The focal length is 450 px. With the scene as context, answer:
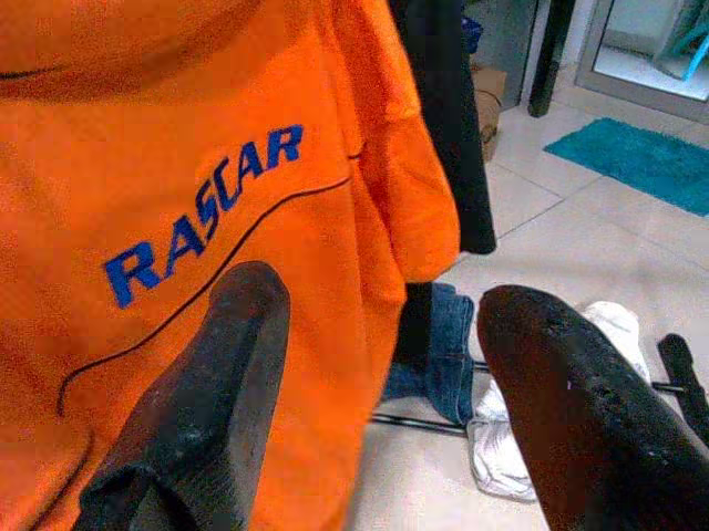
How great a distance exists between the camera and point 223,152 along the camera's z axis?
0.250 m

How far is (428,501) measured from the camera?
751mm

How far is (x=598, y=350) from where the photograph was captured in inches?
2.76

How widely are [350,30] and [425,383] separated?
67.7cm

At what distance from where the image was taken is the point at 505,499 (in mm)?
709

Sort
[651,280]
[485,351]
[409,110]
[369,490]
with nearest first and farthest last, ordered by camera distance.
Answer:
1. [485,351]
2. [409,110]
3. [369,490]
4. [651,280]

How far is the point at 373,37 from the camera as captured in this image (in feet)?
0.934

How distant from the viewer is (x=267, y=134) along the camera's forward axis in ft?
0.911

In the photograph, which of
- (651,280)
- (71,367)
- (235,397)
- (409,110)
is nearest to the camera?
(235,397)

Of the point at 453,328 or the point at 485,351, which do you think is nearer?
the point at 485,351

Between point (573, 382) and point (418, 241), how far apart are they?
1.059ft

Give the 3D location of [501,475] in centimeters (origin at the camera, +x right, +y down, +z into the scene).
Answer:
(22.7, 32.6, 68.8)

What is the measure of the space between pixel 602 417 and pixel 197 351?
6.0 cm

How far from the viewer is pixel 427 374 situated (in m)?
0.837

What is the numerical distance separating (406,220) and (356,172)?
0.193 feet

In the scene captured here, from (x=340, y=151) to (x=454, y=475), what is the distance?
0.655 m

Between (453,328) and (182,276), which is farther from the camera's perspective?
(453,328)

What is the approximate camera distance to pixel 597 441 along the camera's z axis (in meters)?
0.063

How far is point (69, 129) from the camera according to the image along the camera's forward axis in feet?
0.568

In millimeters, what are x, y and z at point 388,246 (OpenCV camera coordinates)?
(30, -16, 399)

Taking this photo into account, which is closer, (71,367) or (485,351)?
(485,351)

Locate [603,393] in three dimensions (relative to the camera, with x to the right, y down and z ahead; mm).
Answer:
(36, 19, 64)

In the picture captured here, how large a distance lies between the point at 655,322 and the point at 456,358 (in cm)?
47.8
